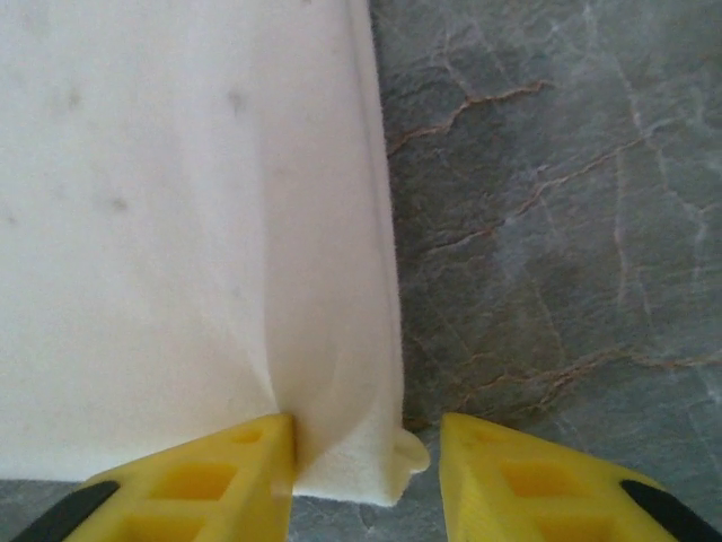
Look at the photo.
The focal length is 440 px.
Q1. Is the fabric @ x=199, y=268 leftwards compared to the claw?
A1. Yes.

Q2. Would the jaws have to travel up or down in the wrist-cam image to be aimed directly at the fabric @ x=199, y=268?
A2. Up.

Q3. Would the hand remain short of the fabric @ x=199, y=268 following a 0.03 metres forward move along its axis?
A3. No.

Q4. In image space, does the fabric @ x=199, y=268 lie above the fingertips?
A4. Yes.

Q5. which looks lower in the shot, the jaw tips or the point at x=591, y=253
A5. The jaw tips.

